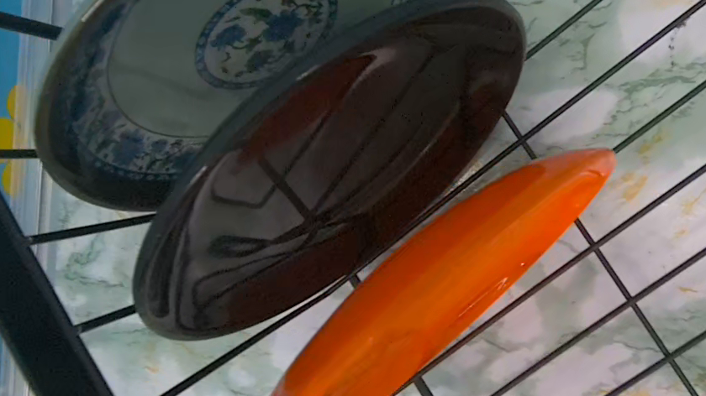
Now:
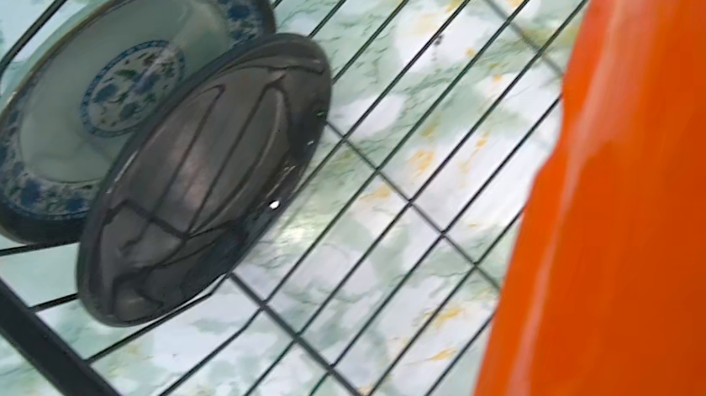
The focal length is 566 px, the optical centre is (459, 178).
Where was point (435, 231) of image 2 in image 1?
[624, 293]
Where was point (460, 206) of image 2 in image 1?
[673, 263]
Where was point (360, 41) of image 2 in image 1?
[571, 10]
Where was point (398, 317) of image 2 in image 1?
[562, 385]
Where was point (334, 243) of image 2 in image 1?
hidden
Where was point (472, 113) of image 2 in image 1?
out of view
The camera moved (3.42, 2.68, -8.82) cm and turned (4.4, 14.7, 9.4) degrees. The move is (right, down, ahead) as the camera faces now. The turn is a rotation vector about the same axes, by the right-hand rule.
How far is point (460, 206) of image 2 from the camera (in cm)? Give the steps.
In image 1: (673, 263)
Lens distortion: small
With the camera's turn undone = (673, 263) rotated by (-4.4, -14.7, -9.4) degrees = (534, 278)
Disparity in x = 534 - 460 = 74 px
Pixels from centre = 534 - 459 = 75 px
Depth = (focal length * move right - pixels from centre * move ahead) / disparity = (566 * 3.42 - 75 * (-8.82)) / 74 = (1935.72 - (-661.5)) / 74 = 2597.22 / 74 = 35.1 cm
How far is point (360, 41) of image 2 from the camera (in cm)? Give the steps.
In image 1: (571, 10)
Lens distortion: small, but non-square pixels can throw off triangulation
Estimated depth ≈ 35.2 cm
